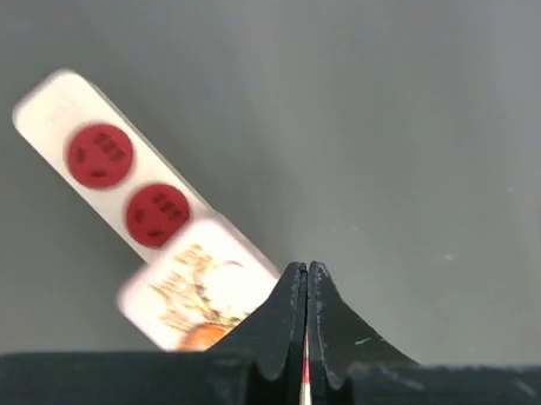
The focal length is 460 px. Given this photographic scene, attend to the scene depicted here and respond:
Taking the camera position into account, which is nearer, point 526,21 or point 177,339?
point 177,339

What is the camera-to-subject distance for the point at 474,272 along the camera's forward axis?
30.0cm

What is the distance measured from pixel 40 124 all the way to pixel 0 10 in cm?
8.0

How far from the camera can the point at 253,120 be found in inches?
11.42

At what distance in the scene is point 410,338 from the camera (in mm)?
299

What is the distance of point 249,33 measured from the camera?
289 millimetres

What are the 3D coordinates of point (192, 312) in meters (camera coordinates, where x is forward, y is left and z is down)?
(0.206, 0.034, 0.049)

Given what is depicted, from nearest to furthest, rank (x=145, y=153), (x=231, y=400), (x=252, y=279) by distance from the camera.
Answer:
1. (x=231, y=400)
2. (x=252, y=279)
3. (x=145, y=153)

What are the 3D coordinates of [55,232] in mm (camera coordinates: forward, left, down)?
(286, 129, 18)

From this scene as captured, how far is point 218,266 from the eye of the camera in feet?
0.670

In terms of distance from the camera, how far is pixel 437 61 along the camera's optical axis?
0.969 ft

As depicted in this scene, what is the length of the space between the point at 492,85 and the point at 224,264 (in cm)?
21.9

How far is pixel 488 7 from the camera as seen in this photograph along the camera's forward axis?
0.972 feet

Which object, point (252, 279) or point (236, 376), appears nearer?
point (236, 376)

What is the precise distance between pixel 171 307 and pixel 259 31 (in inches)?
7.01

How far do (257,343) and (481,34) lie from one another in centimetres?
29.1

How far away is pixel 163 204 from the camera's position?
0.855ft

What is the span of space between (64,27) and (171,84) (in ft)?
0.229

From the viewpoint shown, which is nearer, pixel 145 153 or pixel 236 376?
pixel 236 376

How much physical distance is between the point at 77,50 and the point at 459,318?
296mm

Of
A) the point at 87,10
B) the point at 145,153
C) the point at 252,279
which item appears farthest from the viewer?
the point at 87,10

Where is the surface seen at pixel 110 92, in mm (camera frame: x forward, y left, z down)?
(285, 96, -66)

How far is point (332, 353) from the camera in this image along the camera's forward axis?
7.5 centimetres
